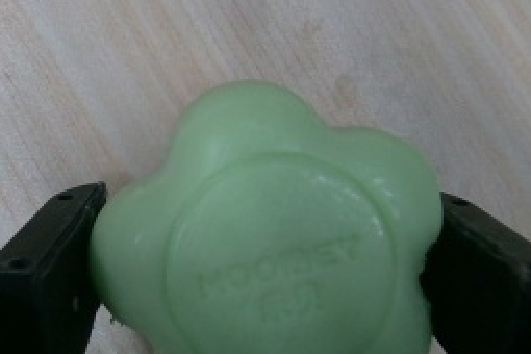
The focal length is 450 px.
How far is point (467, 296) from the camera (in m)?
0.075
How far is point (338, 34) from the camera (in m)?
0.109
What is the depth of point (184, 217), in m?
0.063
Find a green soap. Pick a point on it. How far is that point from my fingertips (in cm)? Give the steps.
Where the fingertips would meet: pixel (245, 205), depth: about 11.2 cm
Green soap: pixel (261, 246), depth: about 6.2 cm
Forward = object depth - fingertip depth = 6.2 - 11.2 = -5.0 cm
Right of the fingertips: about -0.2 cm
Down from the fingertips: about 0.3 cm
Total distance = sqrt(forward^2 + right^2 + down^2) = sqrt((-5.0)^2 + (-0.2)^2 + 0.3^2) = 5.0 cm
